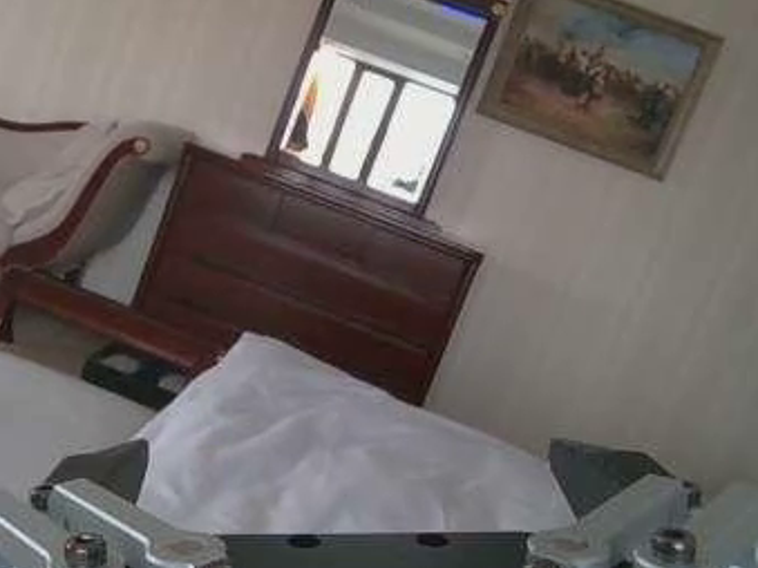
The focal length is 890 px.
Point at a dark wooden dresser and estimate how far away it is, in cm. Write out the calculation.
Pixel: (271, 253)
Edges: (163, 222), (450, 330)
Size in the image = √((450 − 163)² + (330 − 222)²) = 307 px
Real size ≈ 112.7 cm
Depth = focal length × real size / size in the image = 890 × 112.7 / 307 = 326.7 cm
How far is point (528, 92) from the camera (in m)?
3.564
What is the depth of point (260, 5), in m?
3.625
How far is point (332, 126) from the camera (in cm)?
362.5
